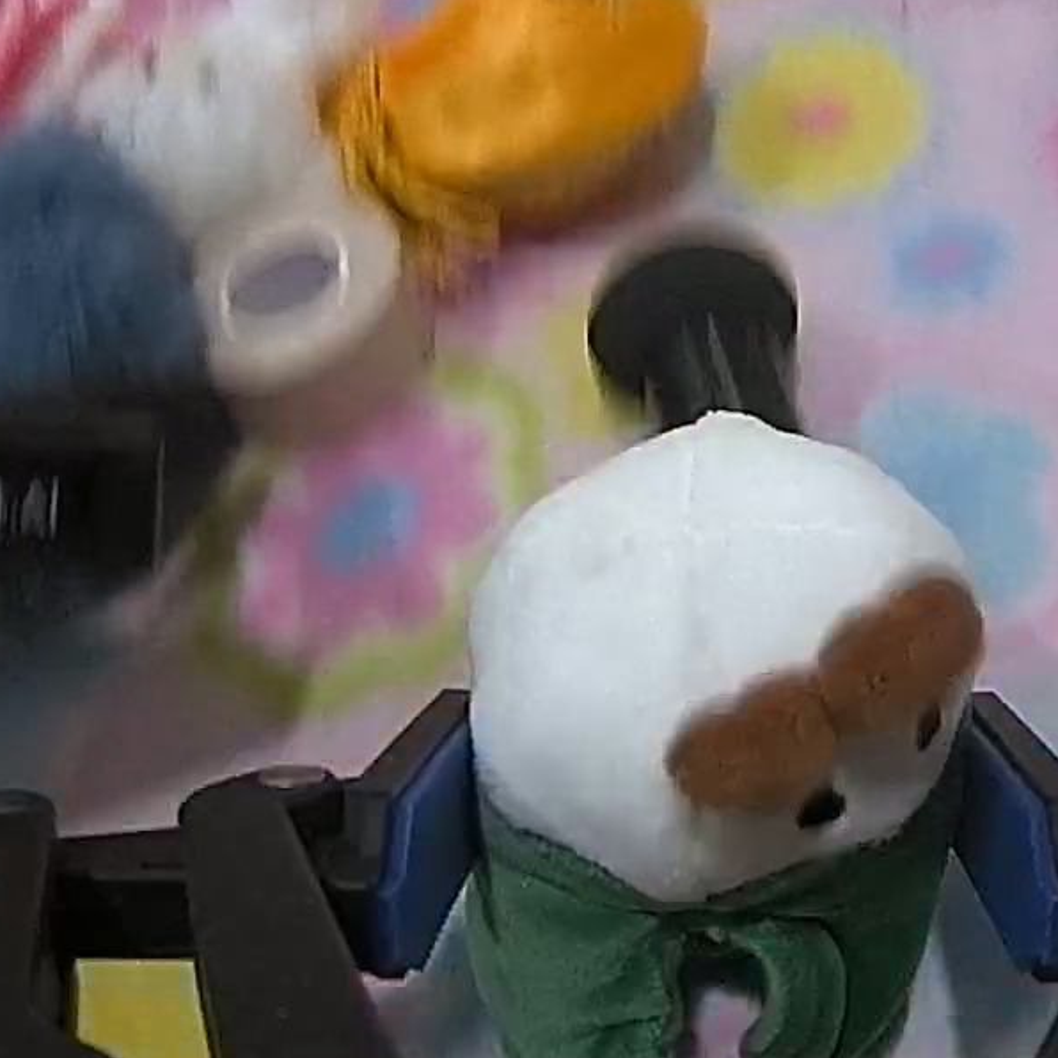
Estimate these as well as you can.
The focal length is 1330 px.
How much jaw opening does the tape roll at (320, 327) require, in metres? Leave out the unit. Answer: 0.041
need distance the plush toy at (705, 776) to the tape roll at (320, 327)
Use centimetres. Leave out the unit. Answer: 16.7
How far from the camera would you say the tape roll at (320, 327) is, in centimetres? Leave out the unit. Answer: 24.7
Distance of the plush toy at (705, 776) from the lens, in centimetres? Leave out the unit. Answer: 10.5
